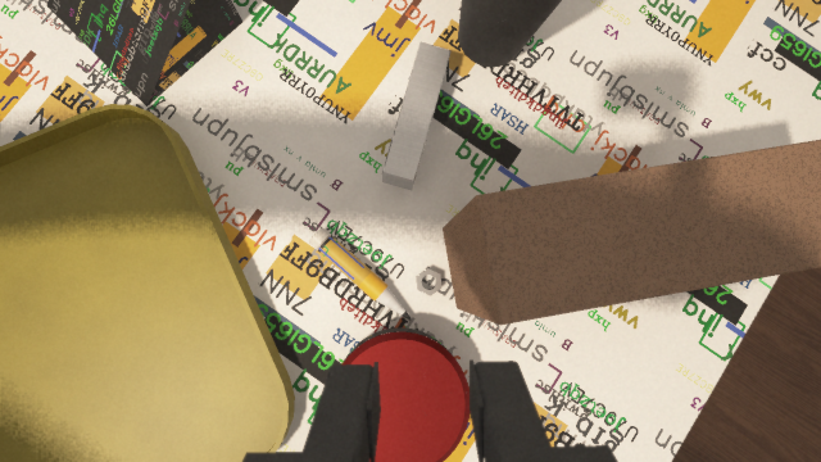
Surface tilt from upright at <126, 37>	54 degrees
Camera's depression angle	83 degrees
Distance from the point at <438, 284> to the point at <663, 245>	14.7 centimetres
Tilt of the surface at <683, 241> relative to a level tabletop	0 degrees
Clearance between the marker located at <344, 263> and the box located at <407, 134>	5.1 centimetres
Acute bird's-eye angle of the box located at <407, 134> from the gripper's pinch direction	73 degrees
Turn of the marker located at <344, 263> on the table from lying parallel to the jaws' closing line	43 degrees
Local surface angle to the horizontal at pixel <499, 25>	85 degrees
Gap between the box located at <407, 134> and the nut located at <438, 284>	5.5 centimetres
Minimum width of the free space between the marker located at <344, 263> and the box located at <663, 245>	3.2 centimetres
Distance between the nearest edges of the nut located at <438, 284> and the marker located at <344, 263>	1.4 centimetres
